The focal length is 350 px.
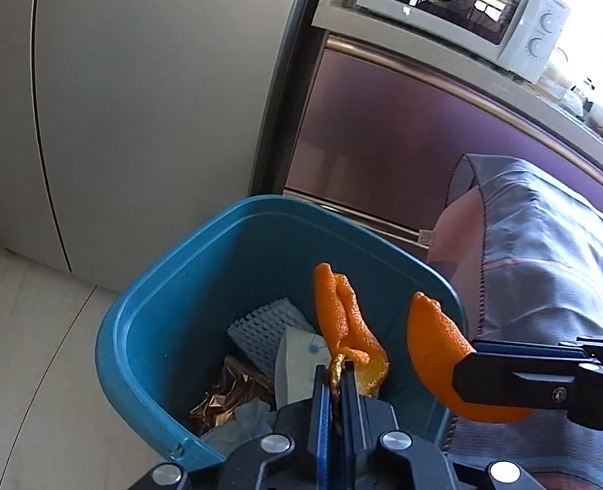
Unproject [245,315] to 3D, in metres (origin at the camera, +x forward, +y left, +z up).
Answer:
(0.319, 0.053, -0.064)

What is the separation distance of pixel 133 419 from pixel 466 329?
0.209 meters

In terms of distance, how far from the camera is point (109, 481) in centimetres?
55.8

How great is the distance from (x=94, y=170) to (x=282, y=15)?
0.475 m

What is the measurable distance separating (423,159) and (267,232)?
43.8 cm

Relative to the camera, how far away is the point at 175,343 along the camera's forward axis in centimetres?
24.2

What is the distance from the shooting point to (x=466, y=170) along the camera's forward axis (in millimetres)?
453

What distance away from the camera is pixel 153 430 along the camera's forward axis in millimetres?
126

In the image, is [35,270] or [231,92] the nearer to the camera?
[231,92]

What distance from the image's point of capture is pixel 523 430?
0.125 m

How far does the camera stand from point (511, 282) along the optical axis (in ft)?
0.686

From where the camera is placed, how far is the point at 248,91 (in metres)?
0.492

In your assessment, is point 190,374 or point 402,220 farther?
point 402,220

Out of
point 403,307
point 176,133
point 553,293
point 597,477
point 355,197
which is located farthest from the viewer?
point 355,197

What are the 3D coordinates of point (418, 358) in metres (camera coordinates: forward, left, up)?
(0.126, -0.045, -0.044)

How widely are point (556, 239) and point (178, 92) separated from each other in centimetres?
54.4

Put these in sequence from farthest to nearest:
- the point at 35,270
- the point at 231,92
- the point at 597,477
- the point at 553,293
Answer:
1. the point at 35,270
2. the point at 231,92
3. the point at 553,293
4. the point at 597,477

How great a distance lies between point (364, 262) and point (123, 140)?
1.748ft

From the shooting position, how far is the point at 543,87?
2.313 ft

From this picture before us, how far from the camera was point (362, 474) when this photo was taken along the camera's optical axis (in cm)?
6.6

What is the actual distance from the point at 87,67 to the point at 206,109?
0.259 metres

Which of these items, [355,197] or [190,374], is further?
[355,197]

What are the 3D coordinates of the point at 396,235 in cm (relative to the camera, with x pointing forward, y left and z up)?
(70.3, -19.5, 2.1)
